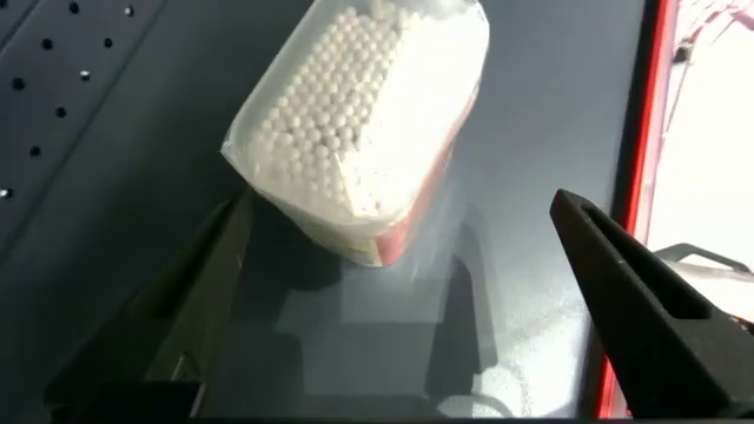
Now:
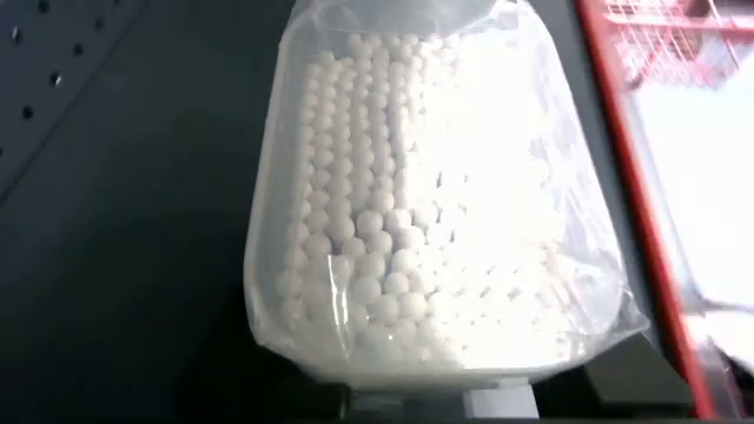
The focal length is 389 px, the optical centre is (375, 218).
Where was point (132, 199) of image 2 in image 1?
[223, 68]
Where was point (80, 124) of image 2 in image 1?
out of view
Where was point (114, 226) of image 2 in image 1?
[209, 87]
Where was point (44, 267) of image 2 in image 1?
[161, 110]
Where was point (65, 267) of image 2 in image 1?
[174, 113]
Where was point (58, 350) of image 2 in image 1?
[170, 168]
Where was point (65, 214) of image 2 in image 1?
[175, 73]
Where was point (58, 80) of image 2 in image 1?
out of view
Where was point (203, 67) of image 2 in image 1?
out of view
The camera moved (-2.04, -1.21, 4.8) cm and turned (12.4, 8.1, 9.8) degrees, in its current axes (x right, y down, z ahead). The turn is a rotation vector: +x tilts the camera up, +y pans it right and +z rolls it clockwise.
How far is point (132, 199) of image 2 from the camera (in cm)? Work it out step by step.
Same point in image 1: (223, 68)
Lens distortion: small
Without the rotation = (223, 68) rotated by (-12.4, -8.1, -9.8) degrees = (148, 184)
Disparity in x = 148 − 132 = 16 px
Pixels from centre = 148 − 375 = -227 px
Depth = (focal length × move right − pixels from centre × move ahead) ÷ disparity = (389 × (-2.04) − (-227) × 4.8) ÷ 16 = (-793.56 − (-1089.6)) ÷ 16 = 296.04 ÷ 16 = 18.5 cm
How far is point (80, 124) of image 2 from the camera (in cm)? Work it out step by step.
Same point in image 1: out of view, so can't triangulate
Depth by eye ≈ 20.4 cm
